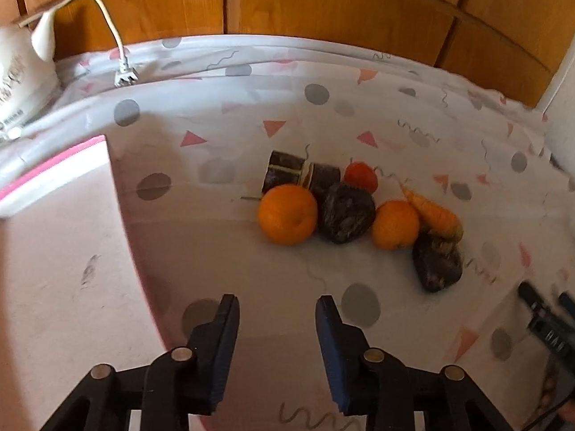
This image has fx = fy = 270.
Depth estimate for the small red fruit at 358,174, please. Answer in millimeters.
Answer:
It's about 218 millimeters away.
How far is the small red fruit at 358,174 away from the orange at 286,208? Answer in millimeters.
Answer:
Close to 83 millimeters.
How wide must the gripper open to fit around the orange at 286,208? Answer in millimeters.
Answer:
Something like 40 millimeters.
